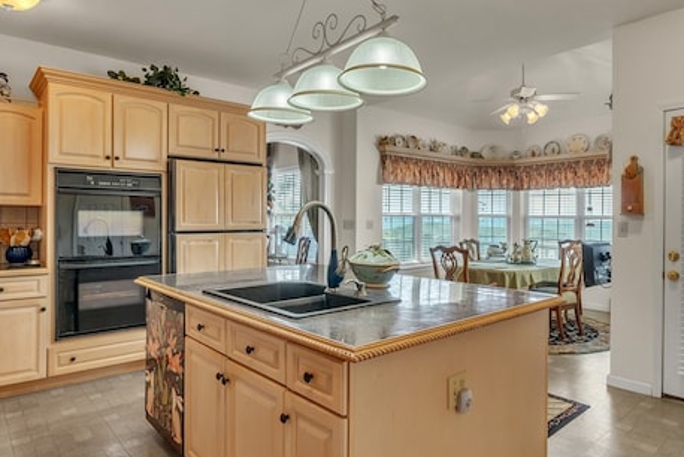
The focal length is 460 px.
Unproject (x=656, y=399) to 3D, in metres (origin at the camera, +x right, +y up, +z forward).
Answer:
(2.16, -1.18, 2.98)

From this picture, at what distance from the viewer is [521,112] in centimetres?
473

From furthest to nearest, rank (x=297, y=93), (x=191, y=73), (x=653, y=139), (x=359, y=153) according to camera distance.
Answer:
1. (x=359, y=153)
2. (x=191, y=73)
3. (x=653, y=139)
4. (x=297, y=93)

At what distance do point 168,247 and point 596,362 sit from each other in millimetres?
3737

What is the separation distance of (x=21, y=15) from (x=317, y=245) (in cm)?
384

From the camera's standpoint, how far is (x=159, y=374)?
246cm

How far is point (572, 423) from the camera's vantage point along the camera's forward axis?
2.67 meters

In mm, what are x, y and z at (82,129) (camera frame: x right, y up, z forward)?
(-1873, 723, 3555)

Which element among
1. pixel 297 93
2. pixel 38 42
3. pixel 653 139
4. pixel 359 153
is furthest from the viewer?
pixel 359 153

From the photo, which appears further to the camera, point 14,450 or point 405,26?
point 405,26

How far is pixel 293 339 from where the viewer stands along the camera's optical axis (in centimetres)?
140

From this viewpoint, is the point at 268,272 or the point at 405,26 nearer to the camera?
the point at 268,272

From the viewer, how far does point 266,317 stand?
1588mm

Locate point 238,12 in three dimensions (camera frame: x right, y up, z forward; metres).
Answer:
(-0.70, 1.48, 3.25)

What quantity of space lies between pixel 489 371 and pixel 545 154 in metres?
5.63

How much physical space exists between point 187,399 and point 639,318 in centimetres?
298

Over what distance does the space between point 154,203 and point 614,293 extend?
11.9ft

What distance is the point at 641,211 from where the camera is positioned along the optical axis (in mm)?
3049

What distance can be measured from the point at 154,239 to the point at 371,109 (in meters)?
3.12

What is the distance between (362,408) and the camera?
1279 mm

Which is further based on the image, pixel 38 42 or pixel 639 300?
pixel 38 42

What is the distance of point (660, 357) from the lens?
9.85ft

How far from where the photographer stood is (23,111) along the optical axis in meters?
3.56
